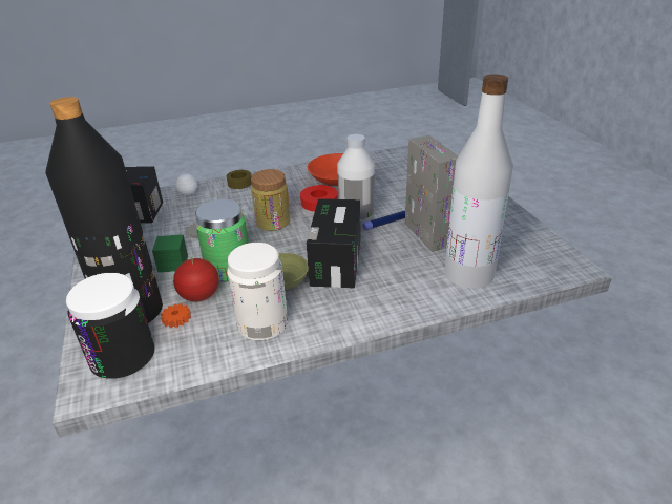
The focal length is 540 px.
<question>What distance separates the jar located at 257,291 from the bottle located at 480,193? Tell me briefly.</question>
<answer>My estimate is 319 millimetres.</answer>
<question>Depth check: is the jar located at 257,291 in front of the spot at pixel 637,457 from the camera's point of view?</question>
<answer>yes</answer>
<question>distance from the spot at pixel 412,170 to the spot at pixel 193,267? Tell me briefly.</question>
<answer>That's roughly 381 millimetres.</answer>
